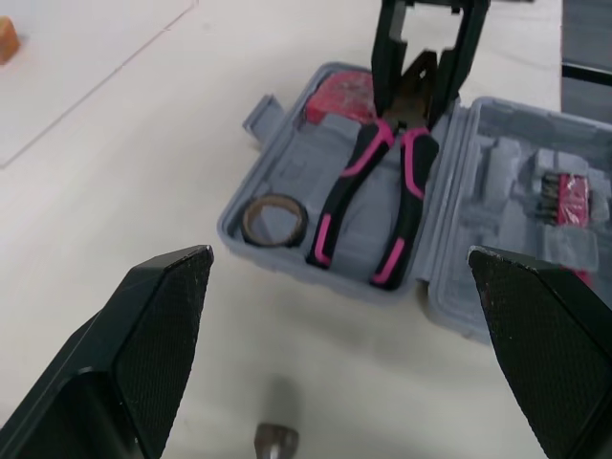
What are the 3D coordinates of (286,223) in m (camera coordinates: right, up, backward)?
(-0.013, 0.003, -0.236)

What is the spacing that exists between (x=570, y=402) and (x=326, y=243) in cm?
15.9

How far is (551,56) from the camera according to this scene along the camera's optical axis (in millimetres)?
373

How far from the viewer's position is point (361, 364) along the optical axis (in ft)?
0.644

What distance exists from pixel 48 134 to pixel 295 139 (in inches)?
7.97

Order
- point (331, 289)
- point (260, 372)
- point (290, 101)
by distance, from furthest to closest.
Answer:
point (290, 101) > point (331, 289) > point (260, 372)

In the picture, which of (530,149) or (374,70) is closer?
(374,70)

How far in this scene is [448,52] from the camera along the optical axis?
8.22 inches

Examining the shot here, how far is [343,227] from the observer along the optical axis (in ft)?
0.785

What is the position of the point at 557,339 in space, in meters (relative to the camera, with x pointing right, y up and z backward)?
(0.045, -0.020, -0.068)

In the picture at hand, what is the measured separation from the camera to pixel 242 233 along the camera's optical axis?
23.1cm

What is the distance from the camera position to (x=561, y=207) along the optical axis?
0.794 feet

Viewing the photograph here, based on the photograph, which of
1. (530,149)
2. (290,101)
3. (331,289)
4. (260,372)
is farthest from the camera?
(290,101)

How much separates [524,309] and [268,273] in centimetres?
16.4

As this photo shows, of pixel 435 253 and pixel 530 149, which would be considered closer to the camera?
pixel 435 253

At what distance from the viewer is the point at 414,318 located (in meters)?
0.209

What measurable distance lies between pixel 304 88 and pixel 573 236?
0.769ft

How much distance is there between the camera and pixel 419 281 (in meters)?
0.220

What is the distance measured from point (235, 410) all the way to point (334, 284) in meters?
0.081

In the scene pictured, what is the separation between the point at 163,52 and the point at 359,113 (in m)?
0.216

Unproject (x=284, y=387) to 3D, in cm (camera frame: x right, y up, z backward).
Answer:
(-1.2, -8.1, -19.0)

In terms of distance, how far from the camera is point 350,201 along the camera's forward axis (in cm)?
25.1

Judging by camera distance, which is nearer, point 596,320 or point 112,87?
point 596,320
